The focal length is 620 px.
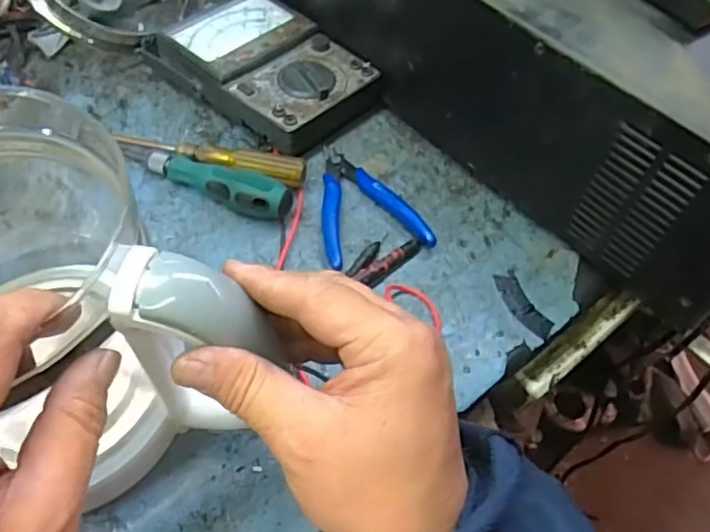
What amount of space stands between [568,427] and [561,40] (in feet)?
3.165

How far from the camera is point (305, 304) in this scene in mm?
252

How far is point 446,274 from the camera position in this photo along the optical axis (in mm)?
459

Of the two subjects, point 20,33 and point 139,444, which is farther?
point 20,33

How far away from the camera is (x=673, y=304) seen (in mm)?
423

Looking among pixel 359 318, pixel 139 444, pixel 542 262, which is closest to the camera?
pixel 359 318

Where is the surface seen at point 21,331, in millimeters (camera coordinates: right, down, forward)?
(-107, 21, 197)

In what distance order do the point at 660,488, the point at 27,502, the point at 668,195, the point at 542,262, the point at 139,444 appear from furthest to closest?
the point at 660,488
the point at 542,262
the point at 668,195
the point at 139,444
the point at 27,502

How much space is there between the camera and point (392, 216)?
486 millimetres

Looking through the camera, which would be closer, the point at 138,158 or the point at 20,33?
the point at 138,158

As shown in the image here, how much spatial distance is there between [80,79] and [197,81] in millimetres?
124

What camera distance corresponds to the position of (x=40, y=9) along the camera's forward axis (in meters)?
0.526

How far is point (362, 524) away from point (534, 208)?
316mm

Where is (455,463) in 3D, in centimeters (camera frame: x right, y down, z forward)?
(3.9, 7.7, 24.6)

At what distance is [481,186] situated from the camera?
0.511 m

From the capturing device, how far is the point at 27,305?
0.674 ft

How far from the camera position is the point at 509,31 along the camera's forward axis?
406mm

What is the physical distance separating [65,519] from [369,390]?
0.366ft

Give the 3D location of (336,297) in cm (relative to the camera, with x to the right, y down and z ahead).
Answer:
(-0.8, 1.3, 25.1)

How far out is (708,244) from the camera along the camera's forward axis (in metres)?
0.389

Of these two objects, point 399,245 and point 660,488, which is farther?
point 660,488

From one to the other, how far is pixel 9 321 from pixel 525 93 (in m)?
0.350

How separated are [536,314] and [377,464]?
24.7cm
